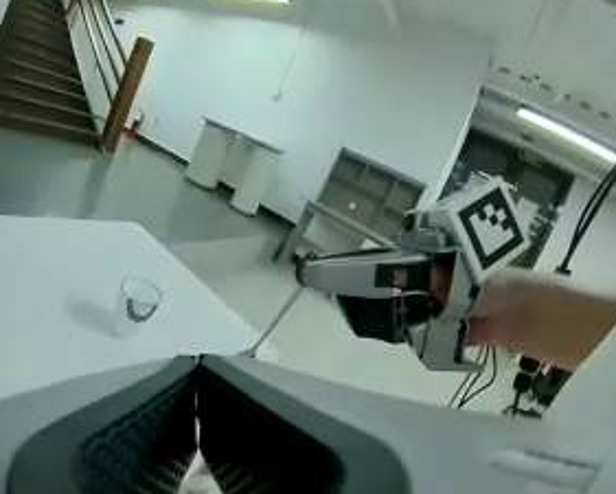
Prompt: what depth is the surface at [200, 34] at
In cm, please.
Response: ~373.2 cm.

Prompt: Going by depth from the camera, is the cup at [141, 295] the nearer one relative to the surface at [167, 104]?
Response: Yep.

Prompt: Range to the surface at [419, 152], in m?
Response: ~3.208 m.

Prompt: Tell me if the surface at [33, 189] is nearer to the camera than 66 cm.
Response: Nope.

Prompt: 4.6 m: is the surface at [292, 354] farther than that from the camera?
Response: Nope.

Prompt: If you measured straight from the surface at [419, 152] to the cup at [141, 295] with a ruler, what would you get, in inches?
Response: ~124.9 in.

